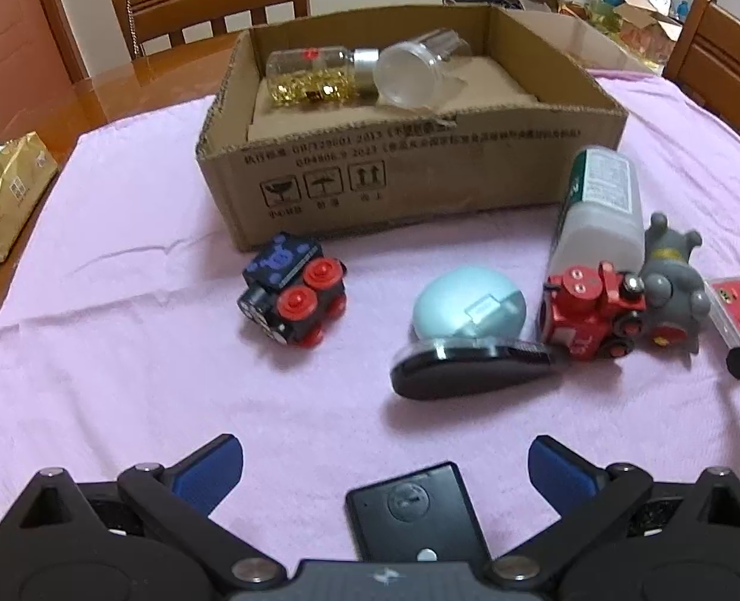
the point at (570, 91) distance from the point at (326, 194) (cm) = 19.9
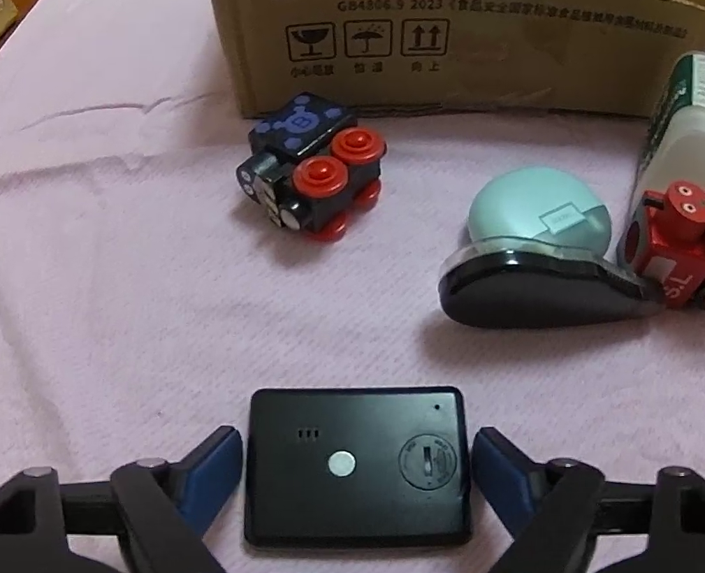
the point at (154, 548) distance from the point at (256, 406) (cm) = 8.4
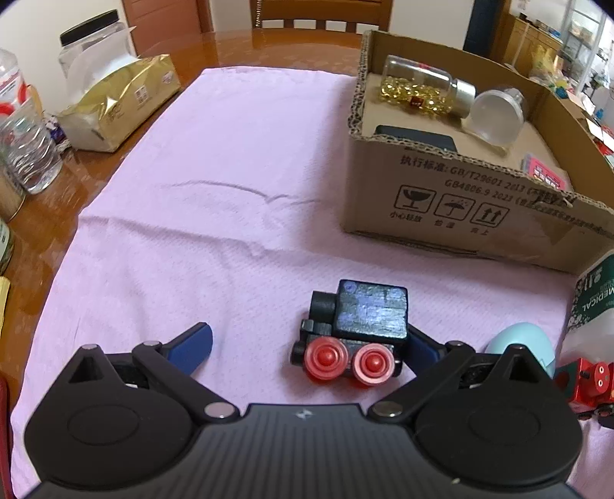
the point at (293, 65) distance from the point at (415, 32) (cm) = 178.6
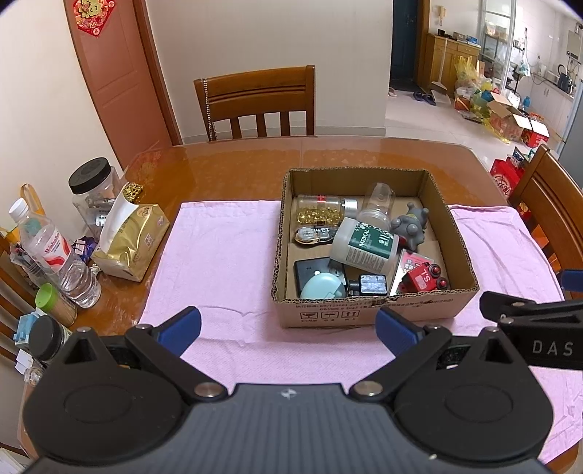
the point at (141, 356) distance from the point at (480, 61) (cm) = 444.4
